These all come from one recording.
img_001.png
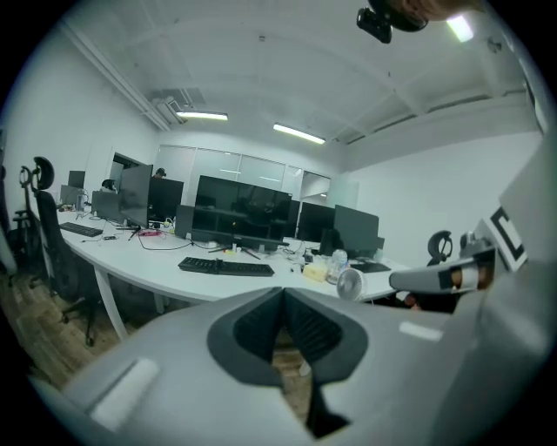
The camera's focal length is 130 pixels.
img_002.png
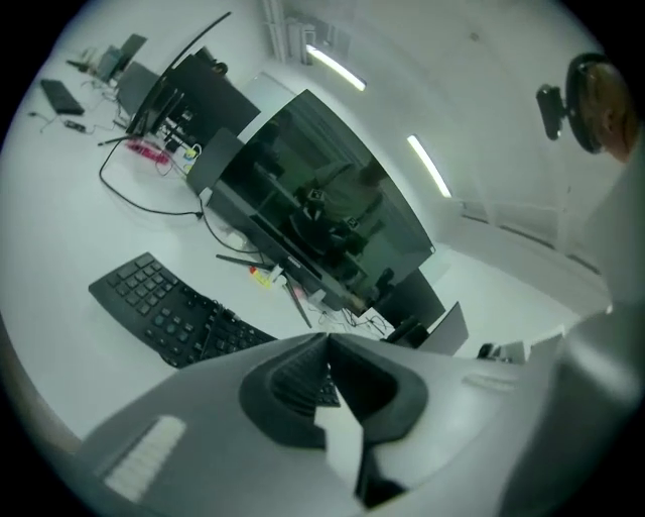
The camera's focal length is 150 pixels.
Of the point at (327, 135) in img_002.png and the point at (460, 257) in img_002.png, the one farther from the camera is the point at (460, 257) in img_002.png.
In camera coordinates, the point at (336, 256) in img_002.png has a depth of 0.4 metres.
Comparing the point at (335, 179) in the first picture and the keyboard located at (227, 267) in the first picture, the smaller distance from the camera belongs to the keyboard located at (227, 267) in the first picture.
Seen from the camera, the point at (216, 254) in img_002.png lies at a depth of 0.3 metres.
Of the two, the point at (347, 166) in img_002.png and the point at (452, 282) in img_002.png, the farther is the point at (452, 282) in img_002.png.
